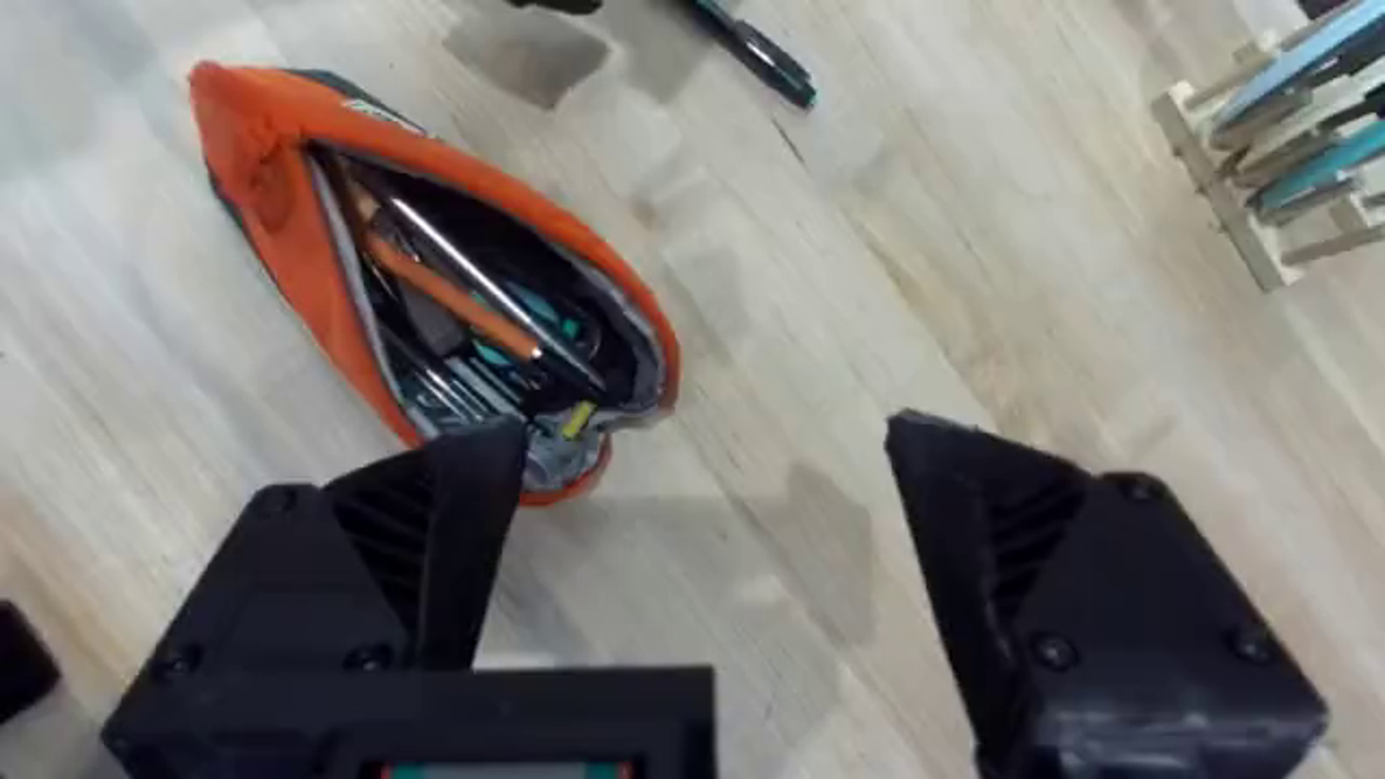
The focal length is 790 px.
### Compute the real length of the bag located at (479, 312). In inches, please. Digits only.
8.2

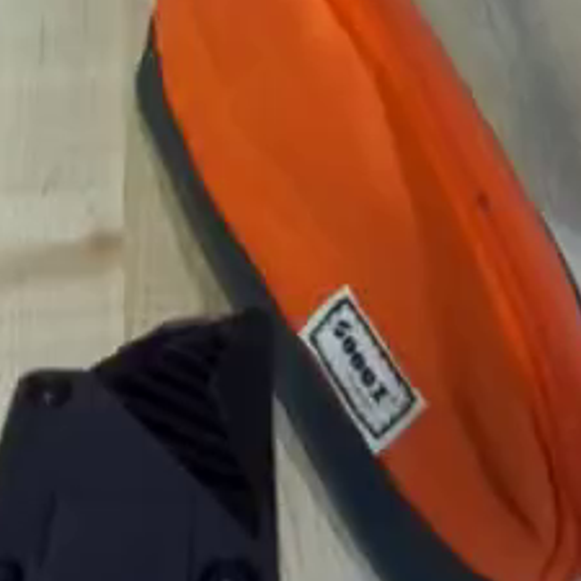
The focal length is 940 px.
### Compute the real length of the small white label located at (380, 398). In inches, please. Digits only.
1.4

